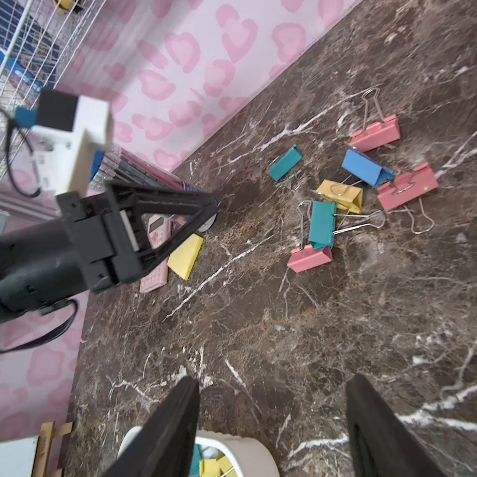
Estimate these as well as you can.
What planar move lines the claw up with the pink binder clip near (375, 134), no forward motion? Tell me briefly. Move the gripper 0.116m right and 0.052m up.
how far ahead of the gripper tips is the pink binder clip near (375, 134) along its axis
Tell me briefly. Approximately 0.250m.
